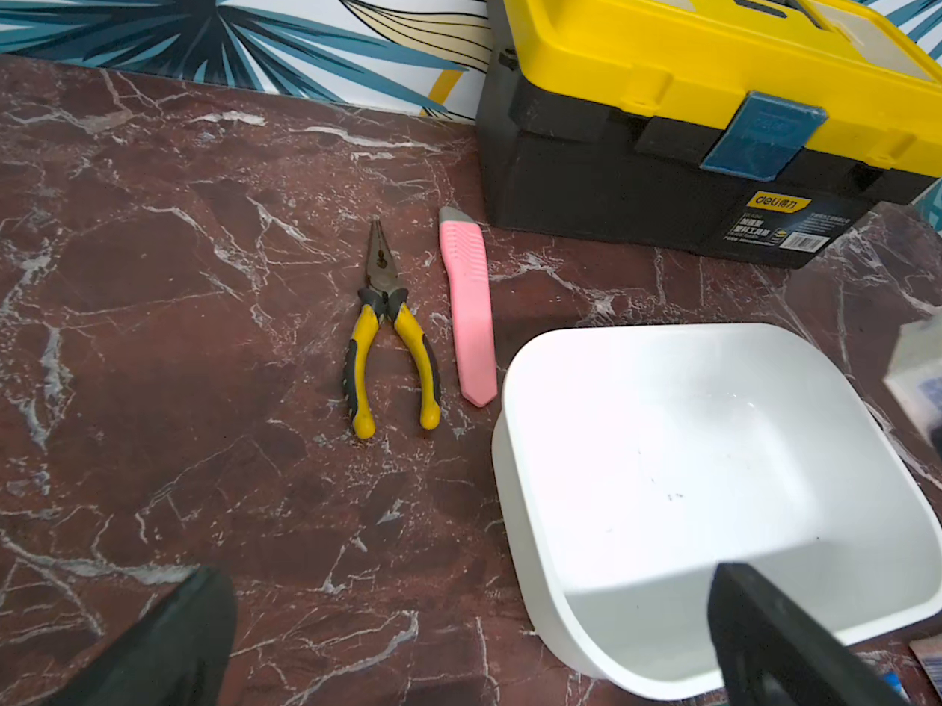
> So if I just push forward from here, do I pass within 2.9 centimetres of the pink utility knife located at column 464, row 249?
no
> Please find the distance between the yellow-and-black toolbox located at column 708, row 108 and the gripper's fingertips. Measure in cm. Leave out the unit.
32.7
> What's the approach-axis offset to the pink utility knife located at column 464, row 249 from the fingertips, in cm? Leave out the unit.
29.4
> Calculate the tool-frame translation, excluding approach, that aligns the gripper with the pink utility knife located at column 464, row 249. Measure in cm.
0.4 left and 5.1 down
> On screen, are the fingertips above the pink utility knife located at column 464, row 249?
no
